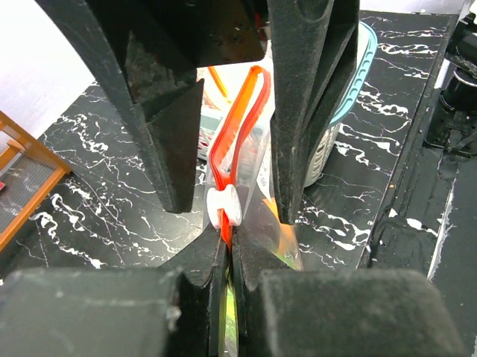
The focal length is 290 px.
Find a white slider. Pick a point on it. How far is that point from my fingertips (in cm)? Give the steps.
Where the fingertips would meet: pixel (229, 217), depth ≈ 14.9 cm
White slider: pixel (224, 200), depth ≈ 11.3 cm
Forward = object depth - fingertip depth = 11.3 - 14.9 = -3.6 cm
Right of the fingertips ≈ -0.1 cm
Down from the fingertips ≈ -1.1 cm
Straight-line distance = sqrt(forward^2 + right^2 + down^2) = sqrt((-3.6)^2 + (-0.1)^2 + (-1.1)^2) = 3.8 cm
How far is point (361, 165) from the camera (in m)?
0.443
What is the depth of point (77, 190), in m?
0.545
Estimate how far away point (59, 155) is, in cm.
60.8
